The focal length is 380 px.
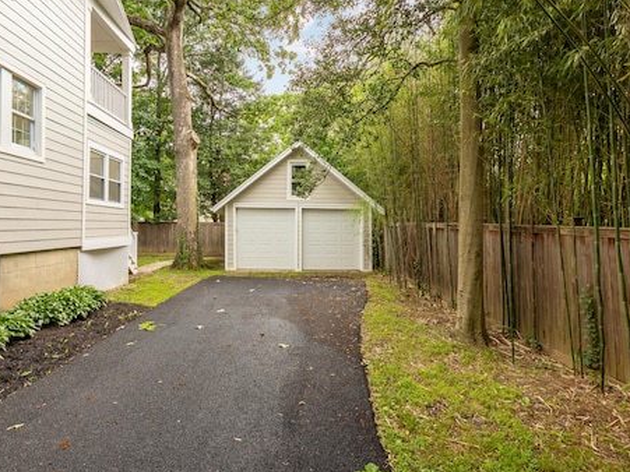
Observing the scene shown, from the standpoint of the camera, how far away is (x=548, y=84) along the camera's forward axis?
10.0 feet

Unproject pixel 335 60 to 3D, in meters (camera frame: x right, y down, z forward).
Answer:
(0.28, -2.39, 5.01)

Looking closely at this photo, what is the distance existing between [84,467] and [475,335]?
361 cm

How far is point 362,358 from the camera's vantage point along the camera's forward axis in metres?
3.88

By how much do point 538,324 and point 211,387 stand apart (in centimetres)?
322

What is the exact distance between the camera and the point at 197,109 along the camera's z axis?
16.2 meters

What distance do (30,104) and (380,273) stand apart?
28.1 ft

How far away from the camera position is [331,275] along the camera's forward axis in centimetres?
1034

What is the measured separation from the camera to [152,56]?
16.1 metres

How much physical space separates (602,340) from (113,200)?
7946 millimetres

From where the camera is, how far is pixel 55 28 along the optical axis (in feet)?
17.9

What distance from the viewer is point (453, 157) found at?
534 centimetres

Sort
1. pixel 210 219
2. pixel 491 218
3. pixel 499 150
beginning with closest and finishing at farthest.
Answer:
pixel 499 150, pixel 491 218, pixel 210 219

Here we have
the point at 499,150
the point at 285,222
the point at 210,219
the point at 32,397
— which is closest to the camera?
the point at 32,397

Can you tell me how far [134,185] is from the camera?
47.7ft

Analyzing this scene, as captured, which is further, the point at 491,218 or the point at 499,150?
the point at 491,218

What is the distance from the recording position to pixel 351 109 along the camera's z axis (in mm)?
5344

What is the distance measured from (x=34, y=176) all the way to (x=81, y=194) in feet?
3.98

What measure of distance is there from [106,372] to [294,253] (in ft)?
25.6

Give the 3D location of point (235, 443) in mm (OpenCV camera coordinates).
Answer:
(-497, 1270, 2376)

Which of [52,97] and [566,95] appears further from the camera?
[52,97]

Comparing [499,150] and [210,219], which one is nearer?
[499,150]

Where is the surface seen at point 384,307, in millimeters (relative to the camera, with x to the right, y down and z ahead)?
(1080, 1111, 6049)
